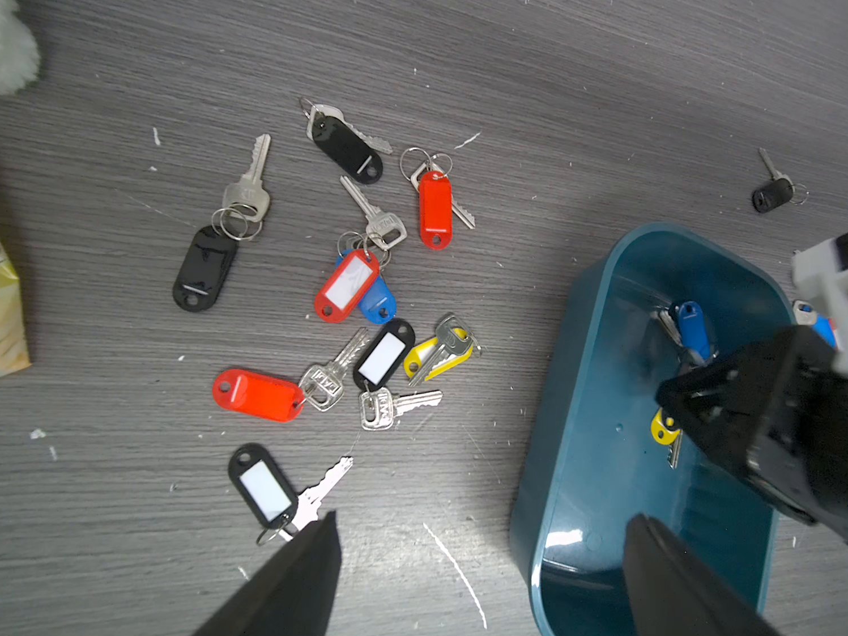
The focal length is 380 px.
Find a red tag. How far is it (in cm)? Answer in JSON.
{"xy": [437, 194], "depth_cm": 25.8}
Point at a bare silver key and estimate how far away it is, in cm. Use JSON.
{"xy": [323, 378], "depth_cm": 23.3}
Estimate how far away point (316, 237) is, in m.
0.240
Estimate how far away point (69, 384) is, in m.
0.199
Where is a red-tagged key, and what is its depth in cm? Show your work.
Pixel: (259, 395)
Edges: (214, 385), (302, 405)
Span in pixels = sqrt((302 - 214)^2 + (405 - 385)^2) = 90 px
Actual span ≈ 5.0 cm
Distance = focal length * actual span / span in pixels = 380 * 5.0 / 90 = 21.1 cm
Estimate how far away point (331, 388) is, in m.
0.234
